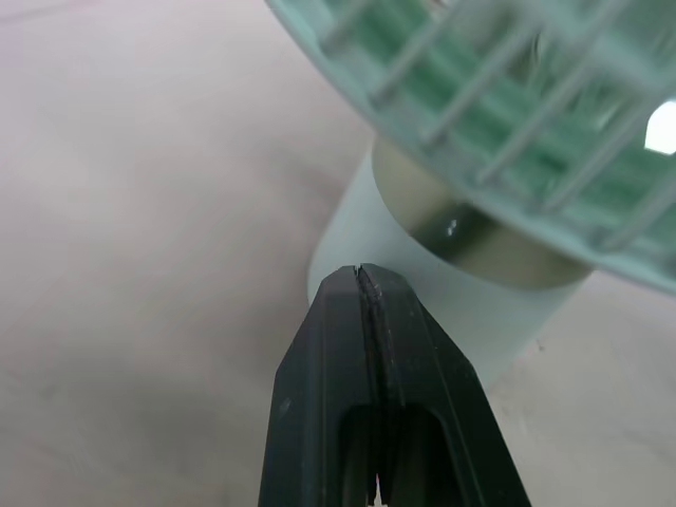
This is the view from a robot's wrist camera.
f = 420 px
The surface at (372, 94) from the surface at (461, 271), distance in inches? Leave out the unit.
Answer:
1.9
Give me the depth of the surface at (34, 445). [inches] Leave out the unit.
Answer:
3.9
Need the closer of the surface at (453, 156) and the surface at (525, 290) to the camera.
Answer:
surface at (453, 156)
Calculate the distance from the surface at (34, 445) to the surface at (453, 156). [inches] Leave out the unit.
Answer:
4.5
